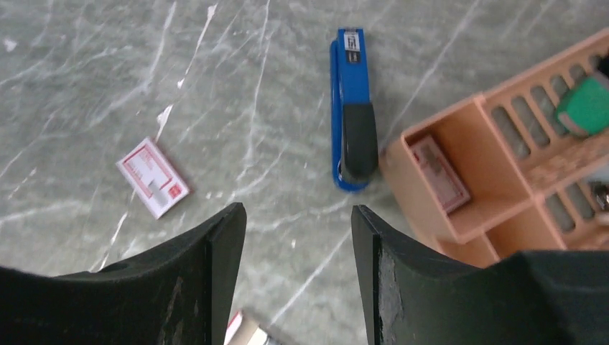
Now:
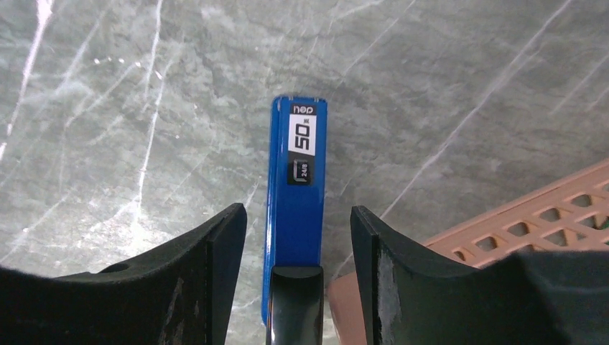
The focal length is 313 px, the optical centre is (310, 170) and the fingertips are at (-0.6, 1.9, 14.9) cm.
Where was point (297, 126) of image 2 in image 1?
[348, 39]
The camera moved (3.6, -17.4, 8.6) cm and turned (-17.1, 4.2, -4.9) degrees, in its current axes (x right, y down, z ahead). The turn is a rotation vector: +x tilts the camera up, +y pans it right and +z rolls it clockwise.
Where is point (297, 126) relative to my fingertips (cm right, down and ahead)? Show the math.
In image 1: (348, 39)
Lens distortion: small
Without the rotation = (348, 39) rotated by (17.1, -4.2, 4.9) degrees = (348, -85)
Parallax in y = -85 − 126 = -211 px
Pixels from centre = -85 − 170 = -255 px
Depth = (focal length × move down − pixels from centre × move ahead) / parallax = (313 × (-17.4) − (-255) × 8.6) / (-211) = (-5446.2 − (-2193)) / (-211) = -3253.2 / (-211) = 15.4 cm
Right of the camera = (x − centre x) × depth / focal length = (297 − 310) × 15.4 / 313 = -0.6 cm
Down from the camera = (y − centre y) × depth / focal length = (126 − 170) × 15.4 / 313 = -2.2 cm
Offset = (right, down, depth) − fingertips = (-0.6, -2.2, 15.4) − (-0.6, 1.9, 14.9) = (0.0, -4.1, 0.5) cm
If I closed now, would that point be between the fingertips? no
